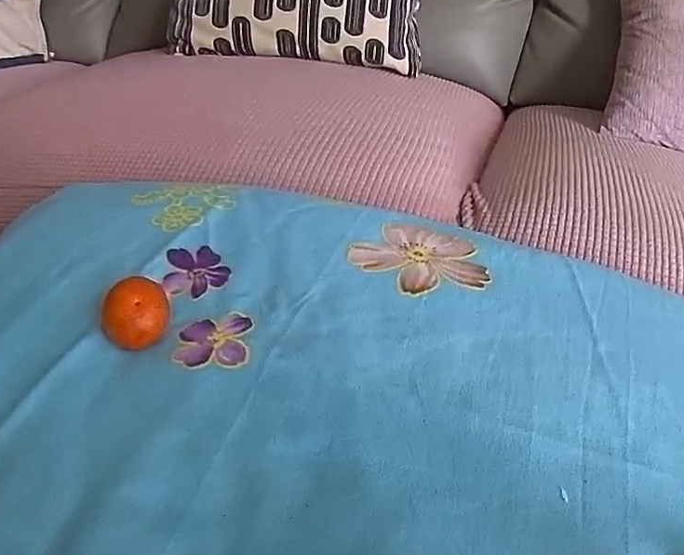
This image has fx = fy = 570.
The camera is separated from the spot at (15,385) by 24.6 centimetres.
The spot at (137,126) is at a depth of 57.5 centimetres.
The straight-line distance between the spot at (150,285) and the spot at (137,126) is 36.1 centimetres.
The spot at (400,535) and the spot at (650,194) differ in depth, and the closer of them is the spot at (400,535).
